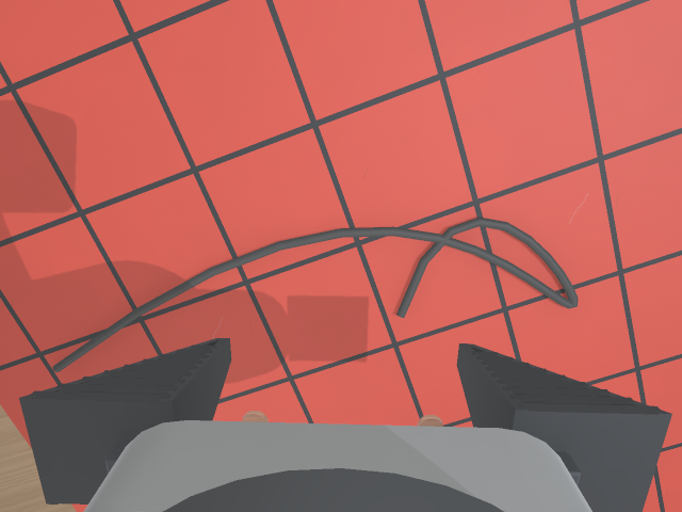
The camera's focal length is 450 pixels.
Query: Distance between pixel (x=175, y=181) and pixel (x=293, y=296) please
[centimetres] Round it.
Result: 6cm
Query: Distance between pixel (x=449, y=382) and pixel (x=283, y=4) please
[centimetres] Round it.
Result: 17cm
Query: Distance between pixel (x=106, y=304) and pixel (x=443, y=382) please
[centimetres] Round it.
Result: 15cm
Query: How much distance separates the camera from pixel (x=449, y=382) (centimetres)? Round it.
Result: 20cm
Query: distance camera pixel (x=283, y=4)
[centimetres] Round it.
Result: 15cm
